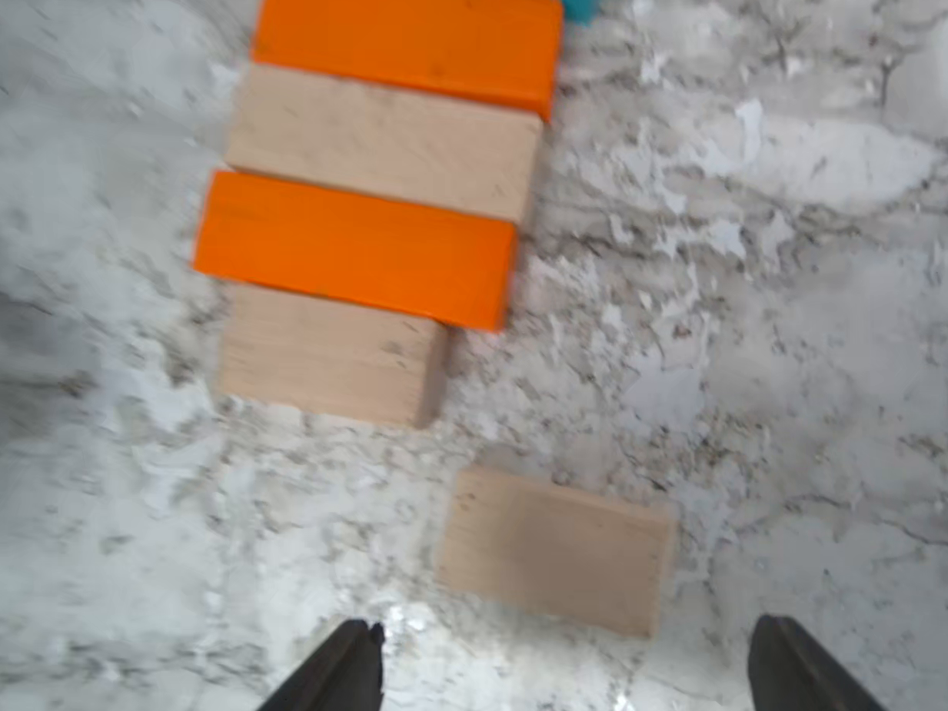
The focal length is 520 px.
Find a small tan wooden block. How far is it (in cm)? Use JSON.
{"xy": [553, 549], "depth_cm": 13.4}
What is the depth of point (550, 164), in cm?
15.9
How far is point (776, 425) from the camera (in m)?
0.149
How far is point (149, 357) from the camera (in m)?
0.158
